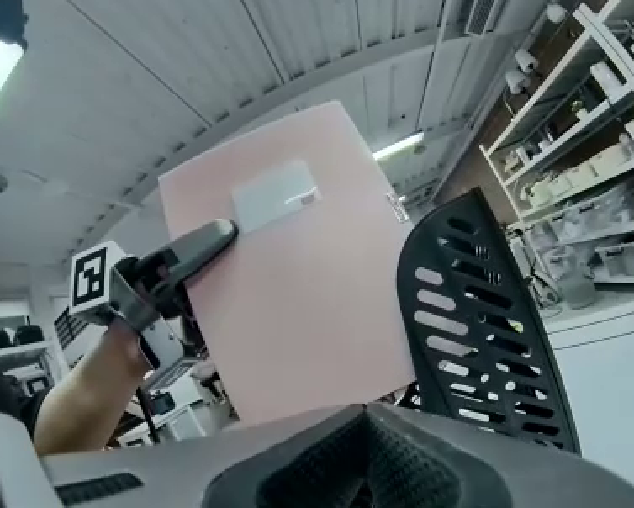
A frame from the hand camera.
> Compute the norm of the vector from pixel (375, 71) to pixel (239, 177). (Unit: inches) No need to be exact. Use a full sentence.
Taking depth into account, pixel (375, 71) and pixel (239, 177) are 109 inches apart.
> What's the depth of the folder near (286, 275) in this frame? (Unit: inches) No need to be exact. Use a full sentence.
Measured from the camera, the folder near (286, 275) is 10 inches away.
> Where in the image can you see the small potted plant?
I can't find the small potted plant in this picture.
